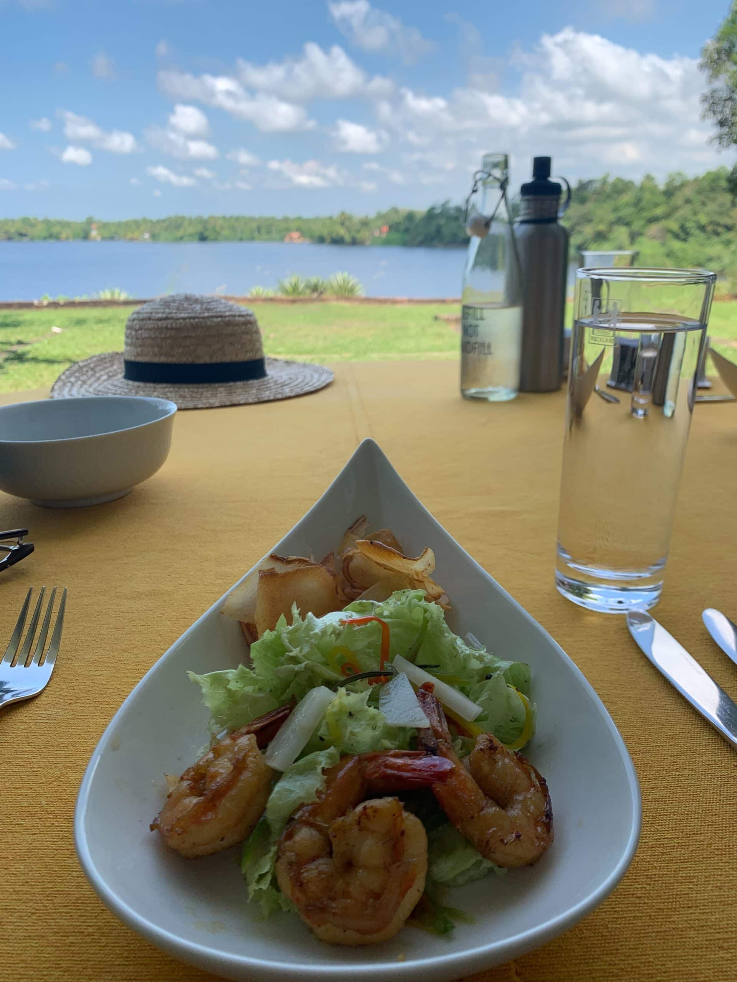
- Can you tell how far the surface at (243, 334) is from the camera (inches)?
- The surface at (243, 334) sits about 41.0 inches away.
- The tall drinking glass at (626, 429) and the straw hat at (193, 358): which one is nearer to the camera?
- The tall drinking glass, I think.
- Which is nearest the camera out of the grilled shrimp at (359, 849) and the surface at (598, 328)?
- The grilled shrimp at (359, 849), I think.
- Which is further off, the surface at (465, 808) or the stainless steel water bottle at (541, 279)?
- My answer is the stainless steel water bottle at (541, 279).
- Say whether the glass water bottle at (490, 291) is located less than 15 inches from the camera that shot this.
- no
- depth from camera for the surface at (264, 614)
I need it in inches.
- It's about 17.1 inches away.
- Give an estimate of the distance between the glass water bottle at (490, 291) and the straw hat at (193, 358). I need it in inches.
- Straight line: 13.0 inches.
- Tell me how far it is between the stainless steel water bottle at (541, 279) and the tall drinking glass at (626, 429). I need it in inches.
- Looks like 19.0 inches.
